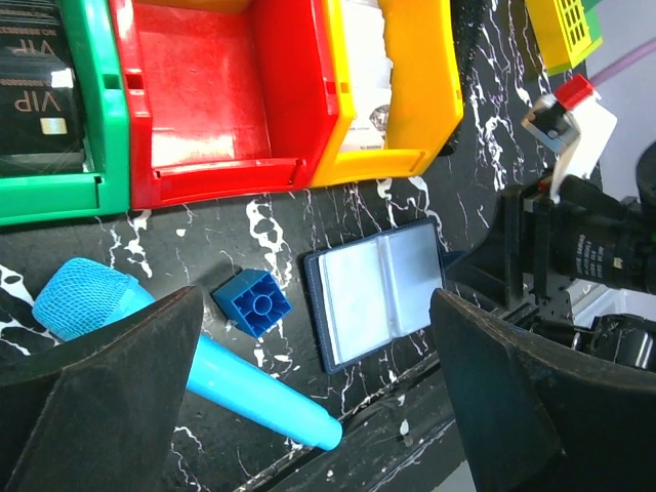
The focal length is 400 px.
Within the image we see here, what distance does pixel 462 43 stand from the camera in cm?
38.0

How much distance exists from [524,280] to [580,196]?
0.258ft

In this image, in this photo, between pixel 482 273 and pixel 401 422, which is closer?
pixel 482 273

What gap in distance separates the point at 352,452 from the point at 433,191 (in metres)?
0.263

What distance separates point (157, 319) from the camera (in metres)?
0.109

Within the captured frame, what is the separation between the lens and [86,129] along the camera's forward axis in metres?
0.229

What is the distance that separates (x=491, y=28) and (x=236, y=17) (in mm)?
321

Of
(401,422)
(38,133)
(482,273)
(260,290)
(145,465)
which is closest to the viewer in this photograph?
(145,465)

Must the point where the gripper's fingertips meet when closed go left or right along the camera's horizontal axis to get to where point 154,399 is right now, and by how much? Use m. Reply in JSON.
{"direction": "left", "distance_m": 0.043}

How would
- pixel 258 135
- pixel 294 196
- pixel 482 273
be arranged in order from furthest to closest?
pixel 482 273, pixel 294 196, pixel 258 135

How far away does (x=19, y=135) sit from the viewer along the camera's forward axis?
21.1 cm

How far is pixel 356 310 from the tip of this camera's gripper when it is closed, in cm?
20.3

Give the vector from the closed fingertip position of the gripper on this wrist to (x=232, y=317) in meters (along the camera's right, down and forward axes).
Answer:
(-0.058, 0.028, 0.125)

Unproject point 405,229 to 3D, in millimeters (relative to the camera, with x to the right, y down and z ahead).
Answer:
(80, -19, 378)

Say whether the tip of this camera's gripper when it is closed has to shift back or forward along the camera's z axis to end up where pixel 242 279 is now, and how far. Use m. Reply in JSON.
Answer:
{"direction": "forward", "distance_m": 0.128}

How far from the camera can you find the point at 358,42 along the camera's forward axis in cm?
32.5

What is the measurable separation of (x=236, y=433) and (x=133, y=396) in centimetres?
22.9

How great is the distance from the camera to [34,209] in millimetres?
198

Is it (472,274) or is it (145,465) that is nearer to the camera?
(145,465)

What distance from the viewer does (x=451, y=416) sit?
437 mm

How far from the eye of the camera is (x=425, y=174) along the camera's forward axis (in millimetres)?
403

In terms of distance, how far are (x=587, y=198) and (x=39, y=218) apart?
33.7 centimetres

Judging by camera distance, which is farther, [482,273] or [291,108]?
[482,273]

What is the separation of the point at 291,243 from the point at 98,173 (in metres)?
0.152

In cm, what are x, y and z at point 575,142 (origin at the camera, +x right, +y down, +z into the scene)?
(17.4, -7.3, 27.1)

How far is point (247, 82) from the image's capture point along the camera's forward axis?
11.57 inches

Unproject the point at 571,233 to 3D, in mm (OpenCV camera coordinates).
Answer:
(181, -12, 286)
